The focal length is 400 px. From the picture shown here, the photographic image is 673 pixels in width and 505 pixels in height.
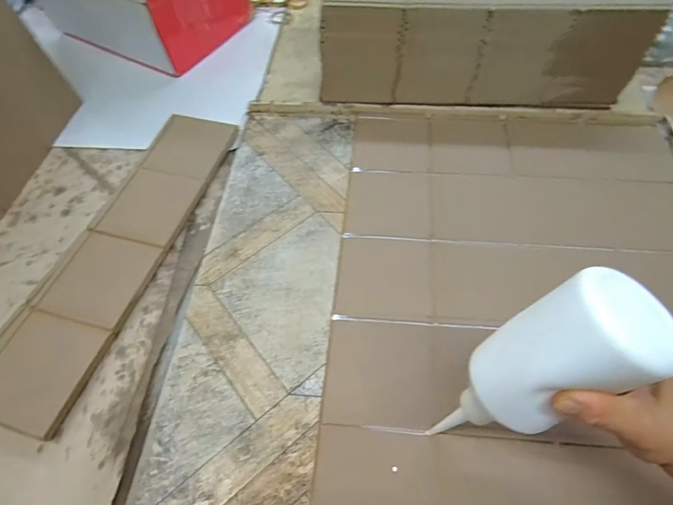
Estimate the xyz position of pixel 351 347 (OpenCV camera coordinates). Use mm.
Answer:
(16, 99, 412)

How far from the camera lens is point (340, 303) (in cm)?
44.9

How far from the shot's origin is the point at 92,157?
2.008 ft

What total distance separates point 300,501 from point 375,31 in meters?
0.545

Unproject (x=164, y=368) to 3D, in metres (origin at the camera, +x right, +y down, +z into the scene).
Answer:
(-0.180, 0.122, 0.423)

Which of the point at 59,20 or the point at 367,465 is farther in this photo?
the point at 59,20

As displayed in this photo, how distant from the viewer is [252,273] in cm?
47.4

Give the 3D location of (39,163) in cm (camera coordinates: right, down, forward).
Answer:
(-43.4, -13.1, 59.9)

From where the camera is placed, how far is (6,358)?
1.405 ft

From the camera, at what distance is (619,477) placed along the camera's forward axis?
1.089 ft

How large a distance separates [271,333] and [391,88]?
385 millimetres

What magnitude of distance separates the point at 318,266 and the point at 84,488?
0.300m

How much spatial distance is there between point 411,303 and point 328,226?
144mm

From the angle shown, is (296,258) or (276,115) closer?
(296,258)

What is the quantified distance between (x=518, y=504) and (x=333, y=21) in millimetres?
575

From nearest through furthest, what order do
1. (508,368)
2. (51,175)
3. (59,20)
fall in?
(508,368), (51,175), (59,20)

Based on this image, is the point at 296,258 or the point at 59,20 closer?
the point at 296,258

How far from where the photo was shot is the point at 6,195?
0.565 metres

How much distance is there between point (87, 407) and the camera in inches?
16.35

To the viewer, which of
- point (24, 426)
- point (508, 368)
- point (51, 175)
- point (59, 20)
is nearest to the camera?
point (508, 368)

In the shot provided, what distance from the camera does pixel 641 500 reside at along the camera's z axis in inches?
12.77

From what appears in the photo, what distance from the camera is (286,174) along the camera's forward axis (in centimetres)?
55.2

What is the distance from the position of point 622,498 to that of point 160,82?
870mm
